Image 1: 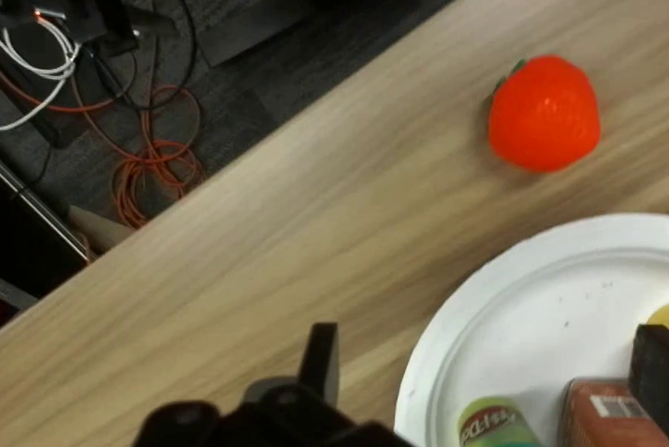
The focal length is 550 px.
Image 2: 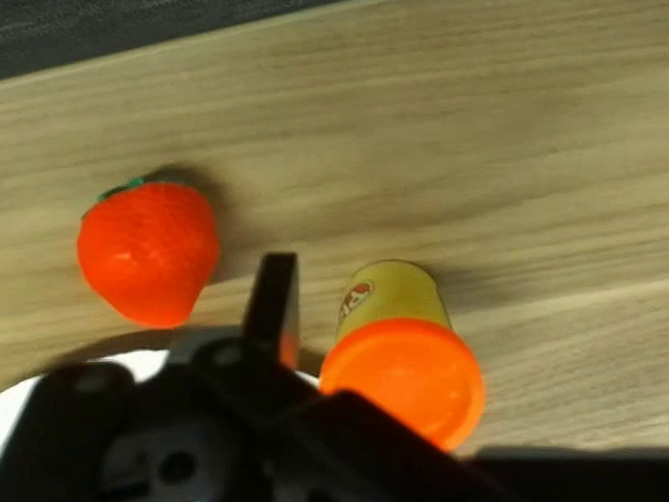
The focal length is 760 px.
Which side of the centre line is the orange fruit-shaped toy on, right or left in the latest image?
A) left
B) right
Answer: A
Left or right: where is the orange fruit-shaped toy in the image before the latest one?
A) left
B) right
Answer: B
